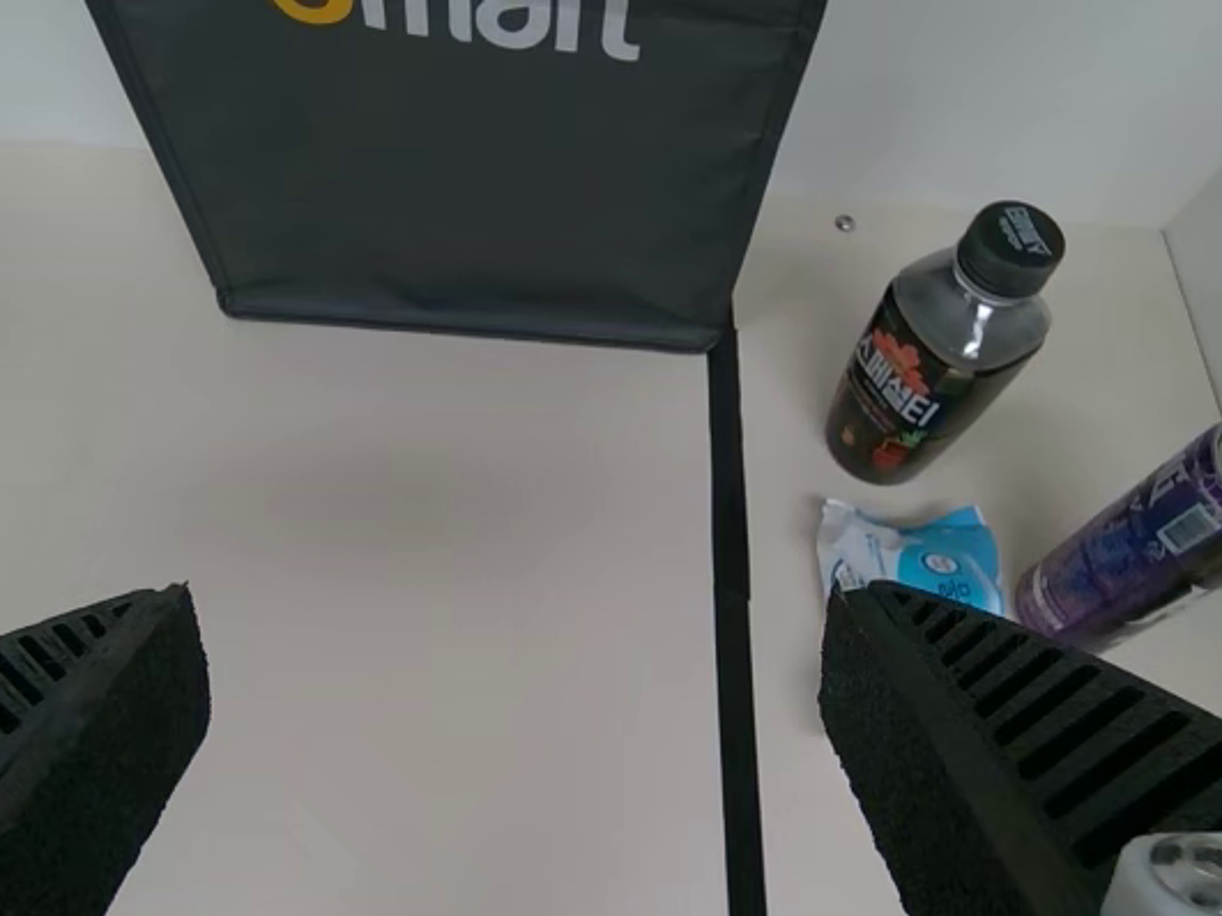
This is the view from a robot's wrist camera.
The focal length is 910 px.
the bottle at [958, 323] est. width:
2.7 inches
the black strip at [723, 367] or the packet in front:
the packet
the bottle at [958, 323] longest dimension:
6.4 inches
line length the packet at [942, 558] to the black strip at [723, 367]:
7.1 inches
the bottle at [958, 323] distance from lens:
15.8 inches
